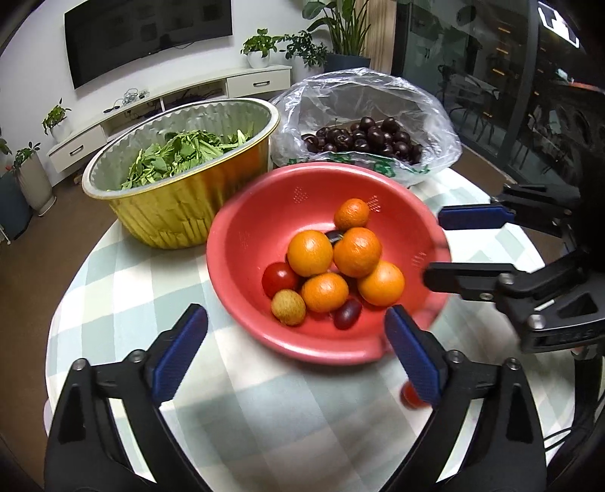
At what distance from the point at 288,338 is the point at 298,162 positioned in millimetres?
181

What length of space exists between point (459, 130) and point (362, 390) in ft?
8.333

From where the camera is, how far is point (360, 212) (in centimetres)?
21.5

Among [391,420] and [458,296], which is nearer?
[391,420]

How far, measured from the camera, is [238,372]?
0.156 meters

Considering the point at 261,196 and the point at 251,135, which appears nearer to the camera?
the point at 261,196

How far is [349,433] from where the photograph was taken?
0.124 m

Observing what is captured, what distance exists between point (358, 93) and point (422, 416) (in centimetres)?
39.8

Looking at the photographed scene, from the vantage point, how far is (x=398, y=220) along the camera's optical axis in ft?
0.707

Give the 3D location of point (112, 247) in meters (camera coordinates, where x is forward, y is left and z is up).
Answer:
(0.235, 0.238, -0.007)

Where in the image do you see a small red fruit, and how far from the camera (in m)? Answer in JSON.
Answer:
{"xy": [410, 396], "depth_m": 0.126}

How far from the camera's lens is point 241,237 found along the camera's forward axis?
0.652 ft

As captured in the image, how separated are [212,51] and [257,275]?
2072mm

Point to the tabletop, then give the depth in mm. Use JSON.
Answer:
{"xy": [265, 416], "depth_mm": 134}

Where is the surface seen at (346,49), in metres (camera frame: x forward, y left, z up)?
(1.454, -0.437, 1.646)

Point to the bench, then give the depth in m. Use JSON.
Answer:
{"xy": [125, 288], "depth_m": 0.199}

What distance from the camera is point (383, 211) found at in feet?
0.752

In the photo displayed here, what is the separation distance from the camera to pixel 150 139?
0.286m

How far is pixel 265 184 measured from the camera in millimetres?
219

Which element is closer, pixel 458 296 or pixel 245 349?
pixel 245 349
